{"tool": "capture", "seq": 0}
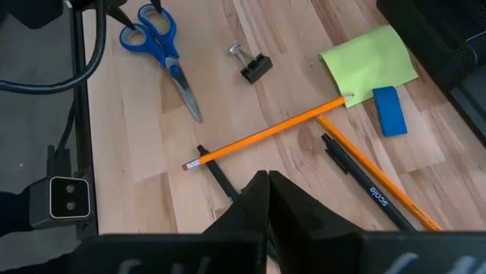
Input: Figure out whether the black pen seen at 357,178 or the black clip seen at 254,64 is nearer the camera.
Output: the black pen
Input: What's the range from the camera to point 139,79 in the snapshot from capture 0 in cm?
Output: 32.1 cm
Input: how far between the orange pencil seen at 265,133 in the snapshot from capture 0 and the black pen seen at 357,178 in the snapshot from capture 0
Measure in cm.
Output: 9.6 cm
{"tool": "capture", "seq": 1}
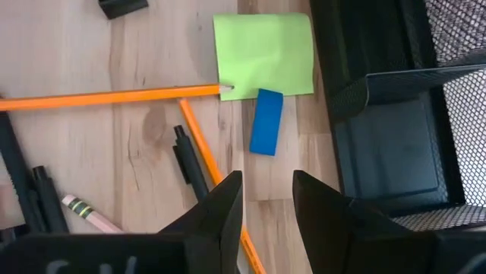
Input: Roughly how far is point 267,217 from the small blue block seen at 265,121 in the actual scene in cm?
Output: 7.3 cm
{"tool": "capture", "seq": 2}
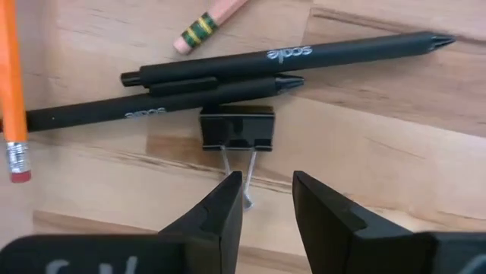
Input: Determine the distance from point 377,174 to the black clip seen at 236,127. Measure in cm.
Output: 8.0 cm
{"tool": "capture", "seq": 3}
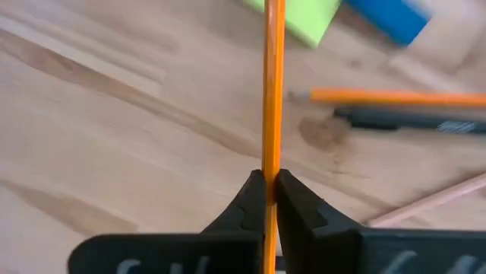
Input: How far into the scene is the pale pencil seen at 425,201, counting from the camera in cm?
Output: 17.1 cm
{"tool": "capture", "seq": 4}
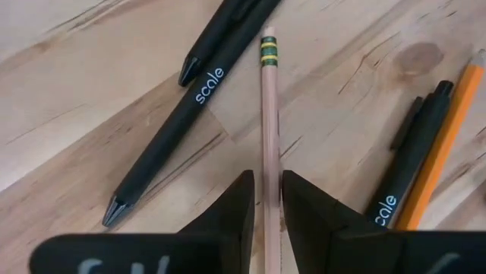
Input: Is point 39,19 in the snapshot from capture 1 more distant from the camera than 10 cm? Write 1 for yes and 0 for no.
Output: 1
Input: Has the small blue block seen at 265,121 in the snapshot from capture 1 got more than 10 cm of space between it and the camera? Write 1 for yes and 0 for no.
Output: 1
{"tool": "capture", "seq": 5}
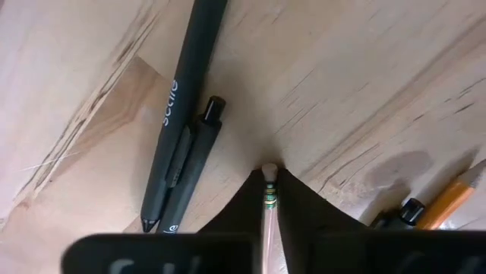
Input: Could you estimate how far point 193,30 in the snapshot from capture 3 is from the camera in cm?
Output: 15.6 cm
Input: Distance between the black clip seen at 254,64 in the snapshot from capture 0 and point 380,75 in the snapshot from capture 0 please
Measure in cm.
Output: 13.1 cm
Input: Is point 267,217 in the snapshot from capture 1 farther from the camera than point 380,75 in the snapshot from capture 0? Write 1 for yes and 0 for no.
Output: 0
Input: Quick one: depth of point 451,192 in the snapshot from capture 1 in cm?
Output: 20.5 cm
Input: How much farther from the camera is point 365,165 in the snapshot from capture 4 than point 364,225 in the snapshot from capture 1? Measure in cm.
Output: 5.7 cm
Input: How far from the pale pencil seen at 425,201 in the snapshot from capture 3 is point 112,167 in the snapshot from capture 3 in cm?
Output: 22.2 cm
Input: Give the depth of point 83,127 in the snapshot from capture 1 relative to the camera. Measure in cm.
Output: 17.6 cm
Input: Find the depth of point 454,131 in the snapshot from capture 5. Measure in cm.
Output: 9.7 cm
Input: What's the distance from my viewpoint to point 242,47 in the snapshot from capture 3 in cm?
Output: 15.7 cm
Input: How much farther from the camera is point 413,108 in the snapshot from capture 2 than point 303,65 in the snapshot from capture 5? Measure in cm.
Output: 3.2 cm
